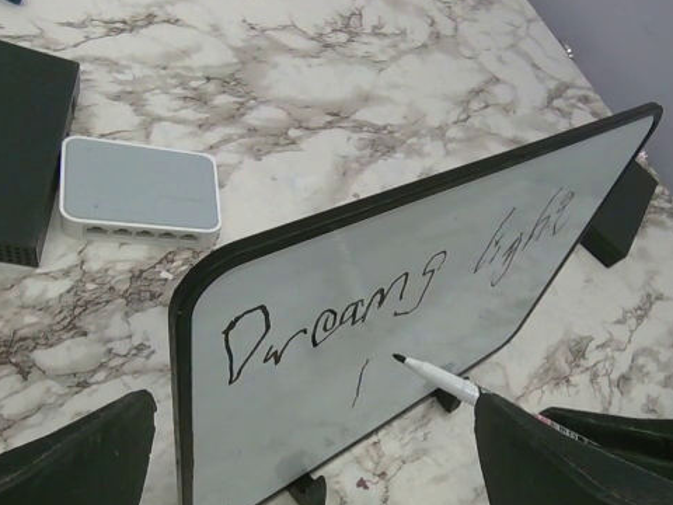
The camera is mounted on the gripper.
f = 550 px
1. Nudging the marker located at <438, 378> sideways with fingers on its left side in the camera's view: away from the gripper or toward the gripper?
away from the gripper
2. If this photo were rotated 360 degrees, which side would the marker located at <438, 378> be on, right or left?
right
